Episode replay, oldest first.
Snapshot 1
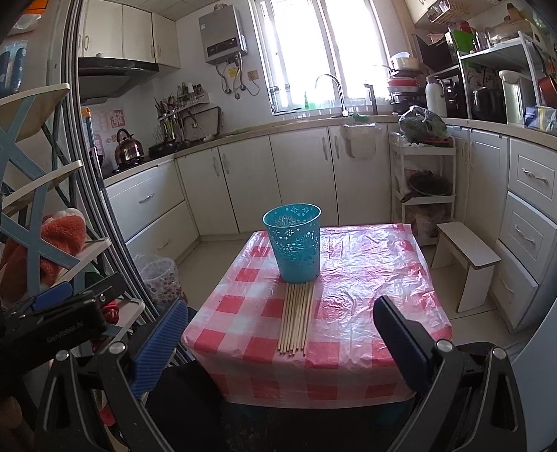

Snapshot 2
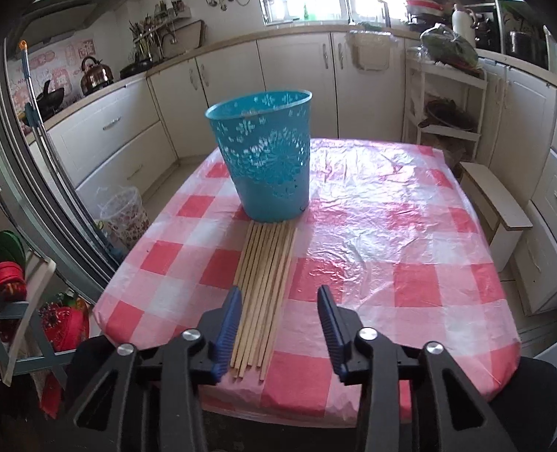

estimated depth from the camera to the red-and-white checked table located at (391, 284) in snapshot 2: 0.2 meters
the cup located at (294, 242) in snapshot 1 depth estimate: 0.5 meters
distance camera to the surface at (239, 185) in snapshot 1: 1.6 meters
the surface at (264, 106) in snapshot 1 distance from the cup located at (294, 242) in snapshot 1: 1.7 meters
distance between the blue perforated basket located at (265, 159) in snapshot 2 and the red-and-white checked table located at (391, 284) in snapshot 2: 0.2 meters
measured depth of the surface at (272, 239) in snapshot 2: 0.3 meters
